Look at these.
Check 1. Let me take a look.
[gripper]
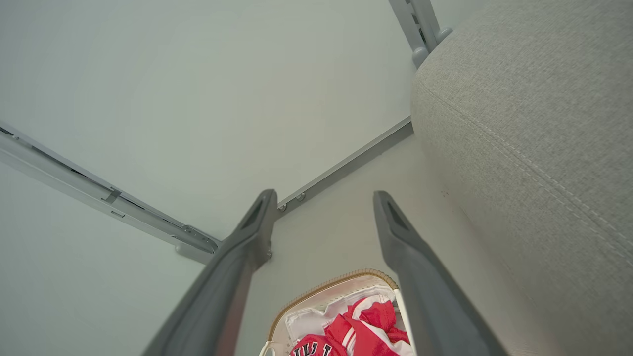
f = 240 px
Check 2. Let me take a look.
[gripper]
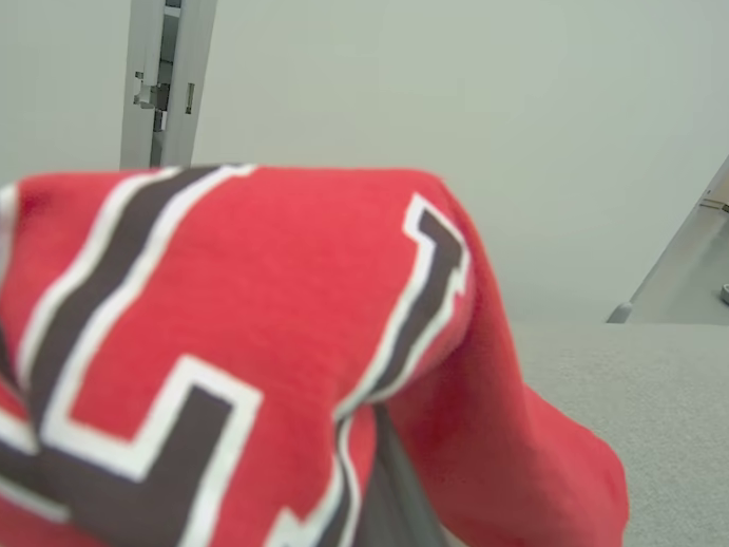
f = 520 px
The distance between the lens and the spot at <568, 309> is 112.1 cm.
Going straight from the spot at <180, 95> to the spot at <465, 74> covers 37.4 cm.
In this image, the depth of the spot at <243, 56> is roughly 58.7 cm.
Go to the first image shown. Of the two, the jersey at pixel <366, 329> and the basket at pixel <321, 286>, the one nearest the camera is the jersey.
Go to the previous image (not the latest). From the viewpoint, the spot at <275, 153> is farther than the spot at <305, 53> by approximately 16.9 cm.
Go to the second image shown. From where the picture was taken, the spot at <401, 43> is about 65.6 cm away.
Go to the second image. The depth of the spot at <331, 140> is 69.2 cm.
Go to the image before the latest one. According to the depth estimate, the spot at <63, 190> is 62.7 cm from the camera.
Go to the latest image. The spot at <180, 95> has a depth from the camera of 58.6 cm.
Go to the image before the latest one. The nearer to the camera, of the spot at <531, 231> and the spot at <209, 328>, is the spot at <209, 328>.
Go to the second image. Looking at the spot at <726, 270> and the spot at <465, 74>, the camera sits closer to the spot at <465, 74>.
